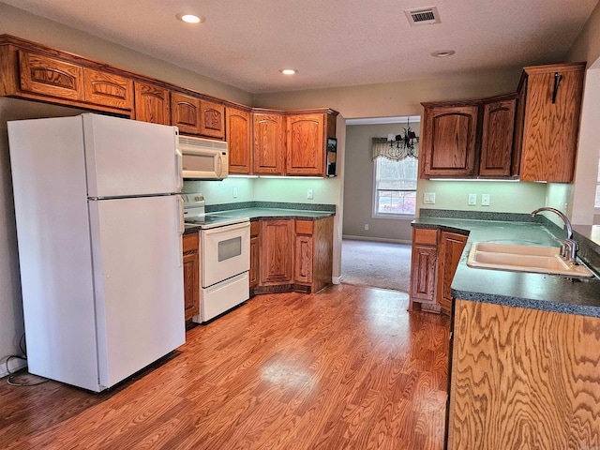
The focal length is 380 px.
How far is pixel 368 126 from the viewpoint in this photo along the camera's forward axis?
25.6 ft

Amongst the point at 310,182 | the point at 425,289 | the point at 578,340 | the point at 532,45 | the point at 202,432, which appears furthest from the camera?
the point at 310,182

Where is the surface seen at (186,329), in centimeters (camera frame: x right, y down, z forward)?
(-99, 91, 335)

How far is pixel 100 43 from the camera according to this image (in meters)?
2.95

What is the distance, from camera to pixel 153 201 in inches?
98.7

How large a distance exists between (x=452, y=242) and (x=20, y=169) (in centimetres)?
330

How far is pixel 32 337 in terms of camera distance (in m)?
2.47

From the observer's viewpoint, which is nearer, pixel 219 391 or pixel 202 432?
pixel 202 432

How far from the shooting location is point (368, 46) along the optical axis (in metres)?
3.05

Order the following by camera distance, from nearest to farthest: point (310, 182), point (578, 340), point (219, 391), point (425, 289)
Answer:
point (578, 340) → point (219, 391) → point (425, 289) → point (310, 182)

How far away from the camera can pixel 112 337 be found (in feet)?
7.50

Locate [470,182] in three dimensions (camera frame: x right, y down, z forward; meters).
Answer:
(1.74, -0.44, 3.92)

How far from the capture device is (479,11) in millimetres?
2398

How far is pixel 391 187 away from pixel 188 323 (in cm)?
558

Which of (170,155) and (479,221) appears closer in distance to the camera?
(170,155)

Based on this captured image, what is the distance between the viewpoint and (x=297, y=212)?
15.2 feet

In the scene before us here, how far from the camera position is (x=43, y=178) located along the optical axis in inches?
89.4

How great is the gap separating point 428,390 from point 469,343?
1074 mm

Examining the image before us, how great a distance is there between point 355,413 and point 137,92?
108 inches

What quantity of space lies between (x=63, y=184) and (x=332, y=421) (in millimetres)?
2028

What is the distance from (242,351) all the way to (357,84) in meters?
3.11

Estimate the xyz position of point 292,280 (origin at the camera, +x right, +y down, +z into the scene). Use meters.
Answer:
(-0.08, 0.64, 4.38)

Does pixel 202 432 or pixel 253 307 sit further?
pixel 253 307
